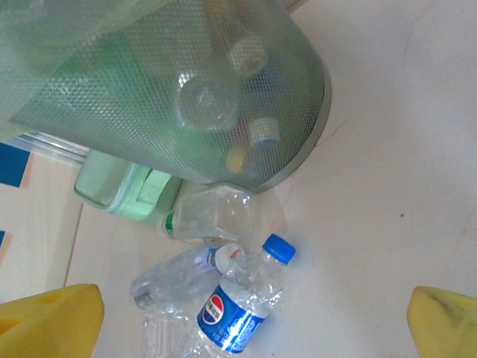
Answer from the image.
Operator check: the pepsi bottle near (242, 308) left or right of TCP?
My answer: left.

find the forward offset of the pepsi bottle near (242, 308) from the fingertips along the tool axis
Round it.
Roughly 13 cm ahead of the tips.

